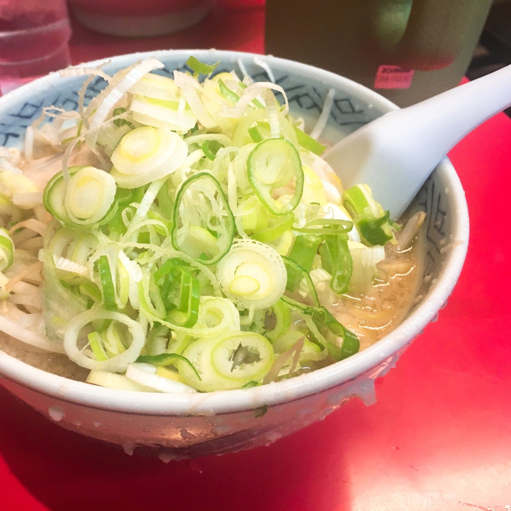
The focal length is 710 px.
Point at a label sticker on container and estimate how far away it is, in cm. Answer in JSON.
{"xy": [392, 77], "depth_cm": 40.6}
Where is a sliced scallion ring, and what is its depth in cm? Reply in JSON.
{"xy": [203, 219], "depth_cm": 26.7}
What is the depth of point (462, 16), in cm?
36.5
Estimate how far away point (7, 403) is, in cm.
30.0
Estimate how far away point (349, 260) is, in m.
0.280
